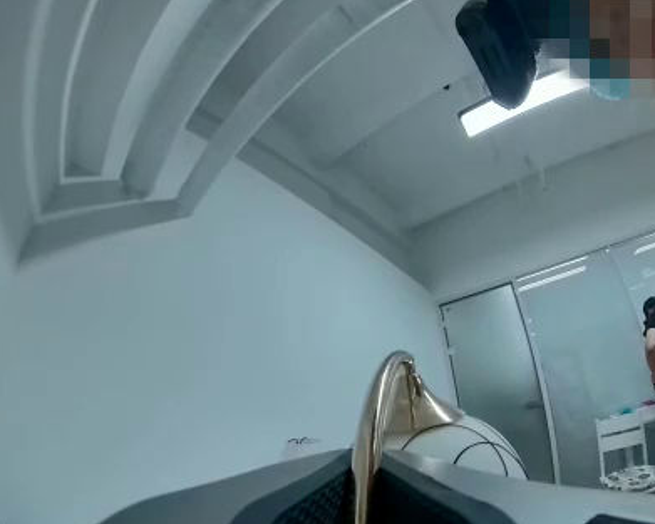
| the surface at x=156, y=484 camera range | 0.52 metres |
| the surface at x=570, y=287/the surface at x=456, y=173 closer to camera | the surface at x=570, y=287 |
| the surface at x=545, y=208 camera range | 2.21 metres |
